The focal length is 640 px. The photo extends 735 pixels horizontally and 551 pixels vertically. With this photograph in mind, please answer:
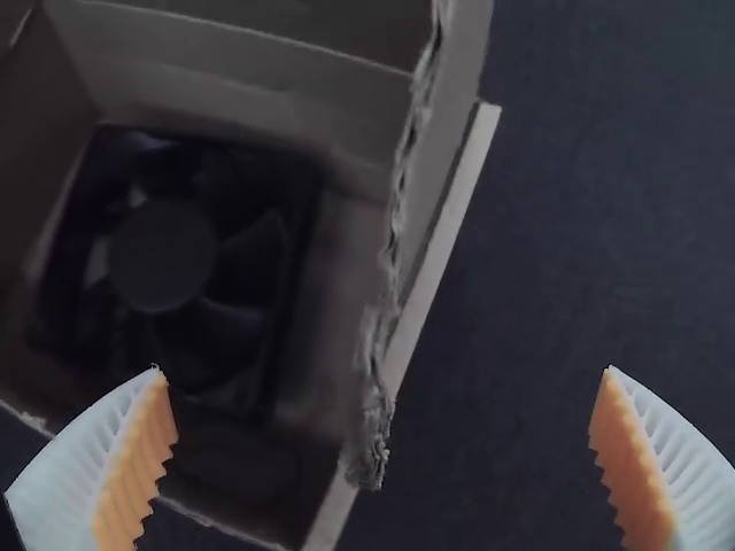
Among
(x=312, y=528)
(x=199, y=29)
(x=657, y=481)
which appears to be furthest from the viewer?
(x=199, y=29)

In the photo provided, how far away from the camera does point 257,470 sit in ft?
0.721

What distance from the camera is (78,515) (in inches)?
3.52

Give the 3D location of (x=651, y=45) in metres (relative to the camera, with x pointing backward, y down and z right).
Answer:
(-0.294, -0.135, 0.153)

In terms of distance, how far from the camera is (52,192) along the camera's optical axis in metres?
0.245

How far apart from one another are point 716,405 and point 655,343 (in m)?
0.042

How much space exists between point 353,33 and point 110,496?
140 mm

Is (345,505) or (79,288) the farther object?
(79,288)

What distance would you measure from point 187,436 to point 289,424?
0.129 feet

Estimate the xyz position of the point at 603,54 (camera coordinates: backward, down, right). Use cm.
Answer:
(-28.9, -12.2, 11.8)

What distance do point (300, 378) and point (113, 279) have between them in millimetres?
79

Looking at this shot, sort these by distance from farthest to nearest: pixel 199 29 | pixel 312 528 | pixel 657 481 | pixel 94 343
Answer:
1. pixel 94 343
2. pixel 199 29
3. pixel 312 528
4. pixel 657 481

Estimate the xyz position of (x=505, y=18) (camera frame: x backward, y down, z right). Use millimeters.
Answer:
(-293, -140, 67)

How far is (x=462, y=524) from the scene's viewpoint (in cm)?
21.7

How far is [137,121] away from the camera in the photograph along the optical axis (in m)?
0.257

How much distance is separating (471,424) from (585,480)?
5.1cm

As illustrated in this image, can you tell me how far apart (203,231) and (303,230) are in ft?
0.125

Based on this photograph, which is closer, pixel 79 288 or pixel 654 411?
pixel 654 411

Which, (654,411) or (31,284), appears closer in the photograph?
(654,411)

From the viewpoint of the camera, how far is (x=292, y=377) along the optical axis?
23.3 cm

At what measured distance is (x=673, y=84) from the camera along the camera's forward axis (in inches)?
11.26

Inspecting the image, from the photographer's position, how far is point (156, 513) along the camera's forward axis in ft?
0.706

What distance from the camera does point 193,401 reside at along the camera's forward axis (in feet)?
0.671
